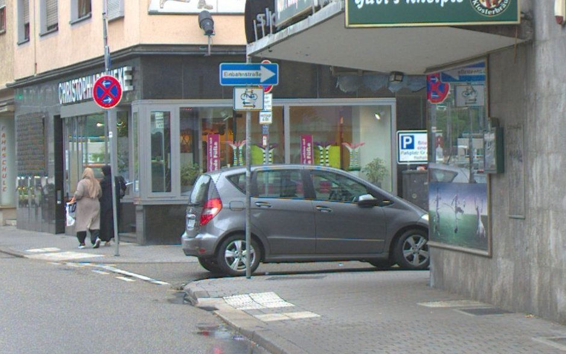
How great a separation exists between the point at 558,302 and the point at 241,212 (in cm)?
1100

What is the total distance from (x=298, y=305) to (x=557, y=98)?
18.0ft

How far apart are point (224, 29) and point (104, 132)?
6934 millimetres

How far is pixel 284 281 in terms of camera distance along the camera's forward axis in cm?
2731

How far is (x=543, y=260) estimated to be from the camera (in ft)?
63.4

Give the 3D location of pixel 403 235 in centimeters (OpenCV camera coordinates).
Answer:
(173, 84, 2987)

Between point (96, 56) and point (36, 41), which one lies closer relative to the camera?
point (96, 56)

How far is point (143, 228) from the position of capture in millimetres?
42349

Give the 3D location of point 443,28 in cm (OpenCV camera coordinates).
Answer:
(144, -132, 1872)

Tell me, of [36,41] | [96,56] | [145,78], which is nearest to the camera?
[145,78]

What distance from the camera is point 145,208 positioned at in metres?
42.3

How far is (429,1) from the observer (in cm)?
1879

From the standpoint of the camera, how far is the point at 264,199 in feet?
92.1

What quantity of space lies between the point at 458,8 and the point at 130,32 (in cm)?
2402

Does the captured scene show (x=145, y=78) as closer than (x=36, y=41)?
Yes

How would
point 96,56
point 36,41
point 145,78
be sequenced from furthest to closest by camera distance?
point 36,41 > point 96,56 > point 145,78

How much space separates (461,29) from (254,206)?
439 inches

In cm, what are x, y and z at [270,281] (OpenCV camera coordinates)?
(-17, 138, 2760)

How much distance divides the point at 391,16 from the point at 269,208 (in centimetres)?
1084

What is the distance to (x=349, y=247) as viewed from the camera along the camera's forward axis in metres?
29.7

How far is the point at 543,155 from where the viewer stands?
1931 cm

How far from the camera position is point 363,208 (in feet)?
97.7
